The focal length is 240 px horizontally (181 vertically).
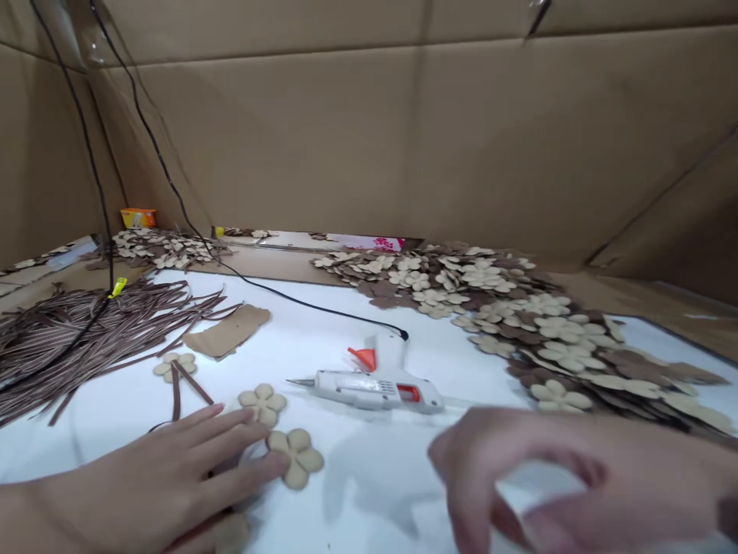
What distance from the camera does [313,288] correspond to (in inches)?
17.42

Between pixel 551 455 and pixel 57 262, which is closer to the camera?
pixel 551 455

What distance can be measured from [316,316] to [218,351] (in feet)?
0.52

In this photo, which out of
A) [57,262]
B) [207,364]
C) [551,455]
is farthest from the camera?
[57,262]

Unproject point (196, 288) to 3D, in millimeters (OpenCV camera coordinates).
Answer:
(-284, 28, 348)

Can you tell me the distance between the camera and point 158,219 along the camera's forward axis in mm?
452

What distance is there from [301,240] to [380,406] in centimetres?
53.4

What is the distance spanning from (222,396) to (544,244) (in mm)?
723

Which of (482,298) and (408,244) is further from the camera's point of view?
(408,244)

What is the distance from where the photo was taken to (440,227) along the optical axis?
606 mm

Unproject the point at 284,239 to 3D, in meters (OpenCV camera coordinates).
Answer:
(-0.222, -0.142, 0.656)

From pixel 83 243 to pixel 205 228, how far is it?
1.004 feet

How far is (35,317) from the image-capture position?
0.17 m

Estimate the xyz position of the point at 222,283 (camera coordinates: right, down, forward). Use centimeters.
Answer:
(-25.2, 1.6, 38.6)

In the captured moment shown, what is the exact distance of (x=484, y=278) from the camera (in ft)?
1.64

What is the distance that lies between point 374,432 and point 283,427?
0.258ft

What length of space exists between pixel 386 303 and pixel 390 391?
0.21 m

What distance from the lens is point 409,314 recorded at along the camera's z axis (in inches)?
17.38

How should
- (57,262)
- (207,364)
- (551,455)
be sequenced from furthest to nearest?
(57,262) → (207,364) → (551,455)

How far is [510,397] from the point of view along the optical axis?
335 mm

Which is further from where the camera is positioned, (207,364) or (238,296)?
(238,296)

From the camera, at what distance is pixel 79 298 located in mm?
221

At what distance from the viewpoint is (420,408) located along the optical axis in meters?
0.28
